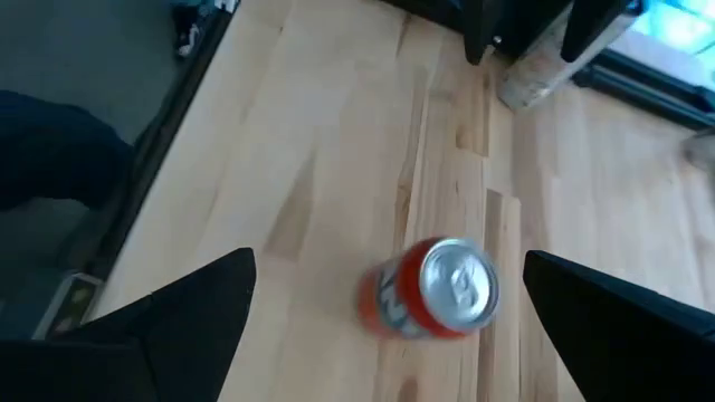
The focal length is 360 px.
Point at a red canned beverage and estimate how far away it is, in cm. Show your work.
Location: (428, 294)
Endpoints: (428, 239), (428, 337)
Size in pixels = 337 - 239 = 98 px
Actual size: about 6.0 cm
Distance from the camera = focal length * actual size / size in pixels = 360 * 6.0 / 98 = 22.0 cm
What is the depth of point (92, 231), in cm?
26.5
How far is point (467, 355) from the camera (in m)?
0.331
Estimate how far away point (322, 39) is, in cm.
41.3
